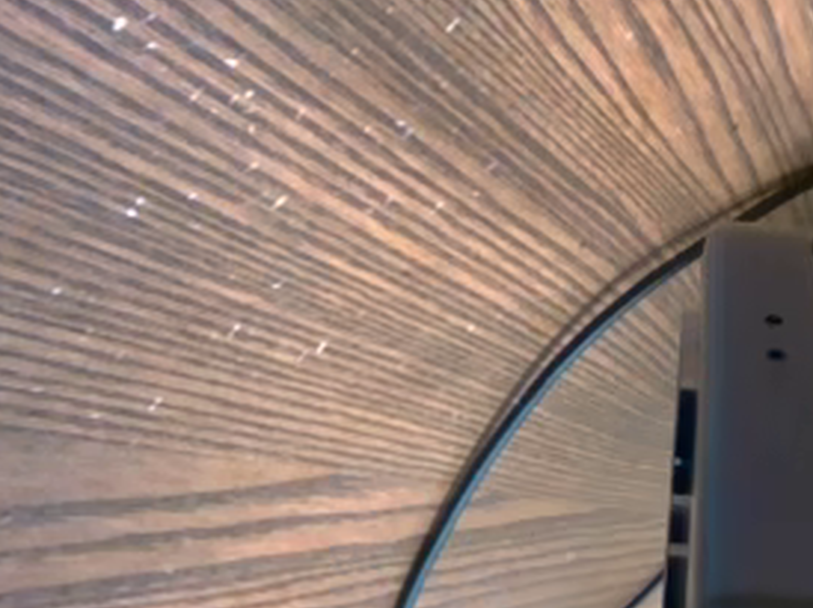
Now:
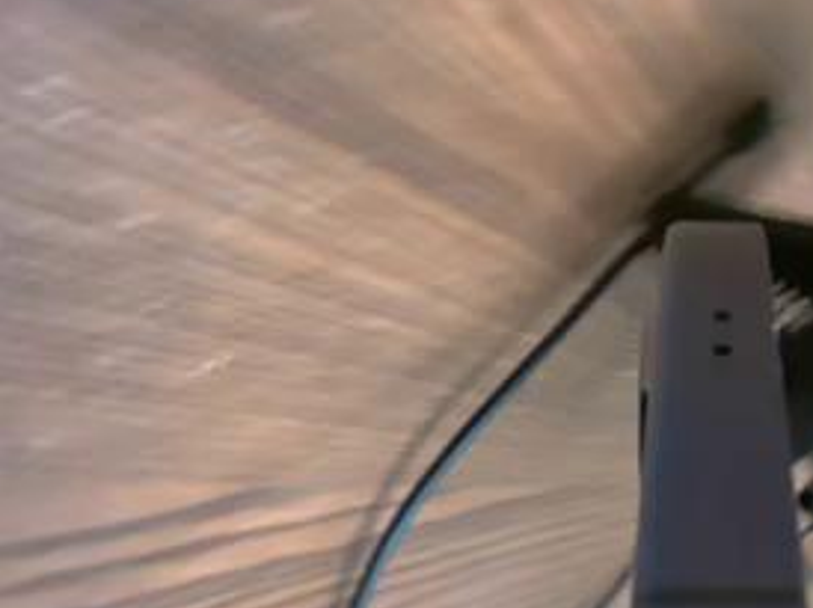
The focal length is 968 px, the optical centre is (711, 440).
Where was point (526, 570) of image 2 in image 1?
[555, 588]
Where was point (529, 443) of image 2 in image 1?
[582, 463]
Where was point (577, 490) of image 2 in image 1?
[618, 515]
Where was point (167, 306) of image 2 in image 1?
[287, 288]
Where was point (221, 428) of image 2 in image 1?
[310, 412]
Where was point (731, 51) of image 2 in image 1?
out of view
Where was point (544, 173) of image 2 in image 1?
[645, 202]
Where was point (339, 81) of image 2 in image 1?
[483, 92]
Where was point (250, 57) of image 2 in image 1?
[409, 60]
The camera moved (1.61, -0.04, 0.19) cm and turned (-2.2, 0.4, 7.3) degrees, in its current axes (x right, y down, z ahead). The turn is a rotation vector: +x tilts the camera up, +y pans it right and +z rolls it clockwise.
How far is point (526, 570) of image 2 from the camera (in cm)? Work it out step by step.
In image 1: (555, 588)
Lens distortion: small
With the camera's turn undone = (555, 588) rotated by (2.2, -0.4, -7.3) degrees = (567, 569)
Disparity in x = 567 − 526 = 41 px
Pixels from centre = 567 − 711 = -144 px
Depth = (focal length × move right − pixels from centre × move ahead) ÷ disparity = (968 × 1.61 − (-144) × 0.19) ÷ 41 = (1558.48 − (-27.36)) ÷ 41 = 1585.84 ÷ 41 = 38.7 cm
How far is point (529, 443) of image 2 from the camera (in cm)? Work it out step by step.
In image 1: (582, 463)
Lens distortion: small
With the camera's turn undone = (582, 463) rotated by (2.2, -0.4, -7.3) degrees = (577, 443)
Disparity in x = 577 − 529 = 48 px
Pixels from centre = 577 − 711 = -134 px
Depth = (focal length × move right − pixels from centre × move ahead) ÷ disparity = (968 × 1.61 − (-134) × 0.19) ÷ 48 = (1558.48 − (-25.46)) ÷ 48 = 1583.94 ÷ 48 = 33.0 cm
